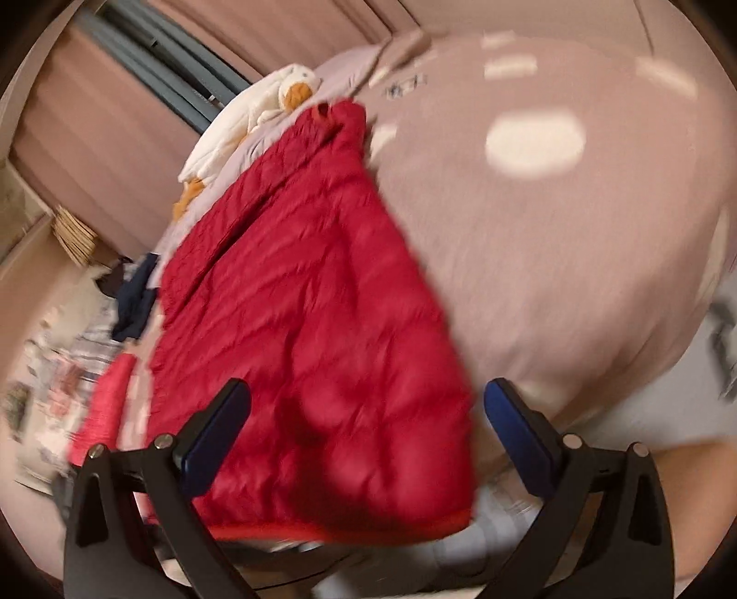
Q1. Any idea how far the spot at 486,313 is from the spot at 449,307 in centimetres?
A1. 1.9 cm

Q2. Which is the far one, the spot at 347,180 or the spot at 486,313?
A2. the spot at 347,180

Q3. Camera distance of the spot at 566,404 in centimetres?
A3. 8.7 cm

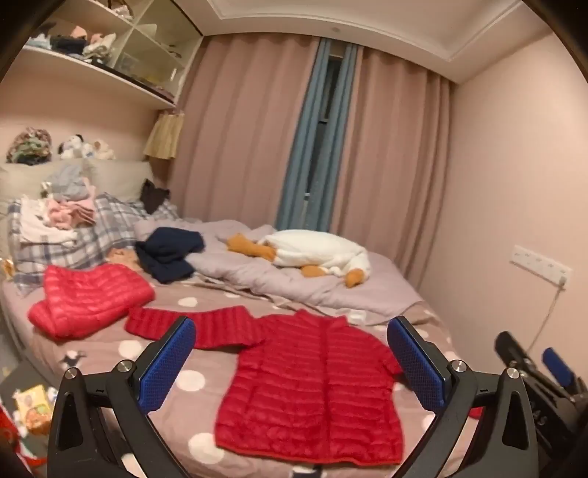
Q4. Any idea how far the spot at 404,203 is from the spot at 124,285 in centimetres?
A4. 170.1 cm

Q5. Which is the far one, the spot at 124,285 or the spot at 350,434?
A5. the spot at 124,285

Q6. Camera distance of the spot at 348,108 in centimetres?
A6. 139.7 cm

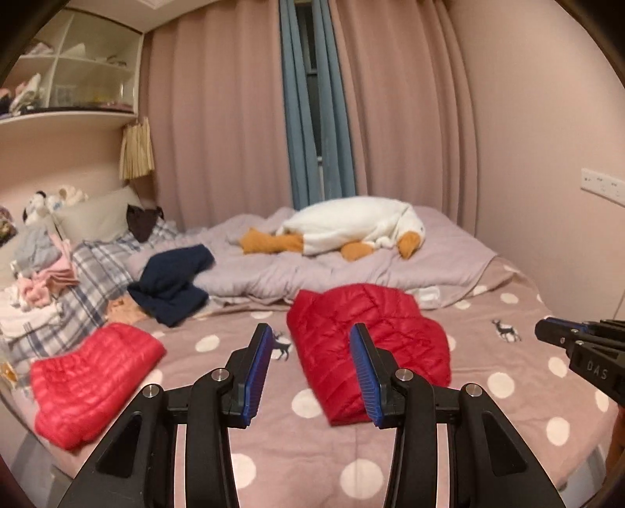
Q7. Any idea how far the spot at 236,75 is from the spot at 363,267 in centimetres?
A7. 141.8 cm

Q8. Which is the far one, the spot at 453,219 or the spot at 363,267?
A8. the spot at 453,219

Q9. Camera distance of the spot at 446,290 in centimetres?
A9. 46.6 cm

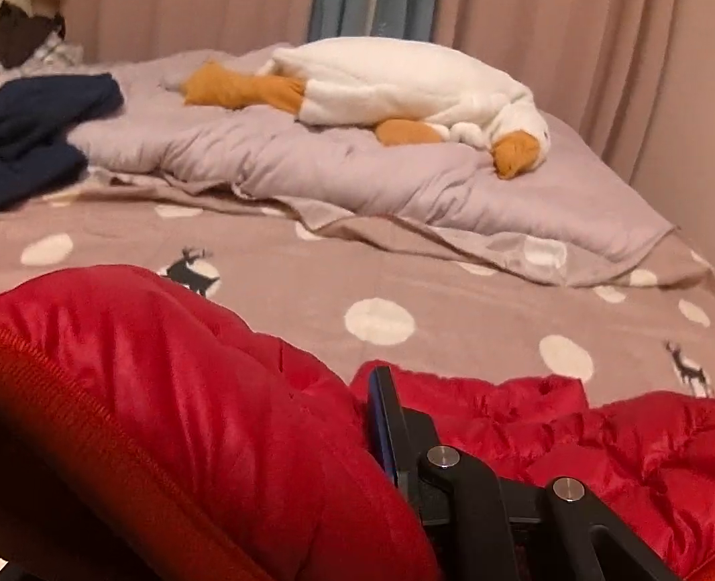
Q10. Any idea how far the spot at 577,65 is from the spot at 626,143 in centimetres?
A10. 32.5 cm

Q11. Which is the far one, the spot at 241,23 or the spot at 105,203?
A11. the spot at 241,23

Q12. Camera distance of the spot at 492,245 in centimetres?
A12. 52.4 cm

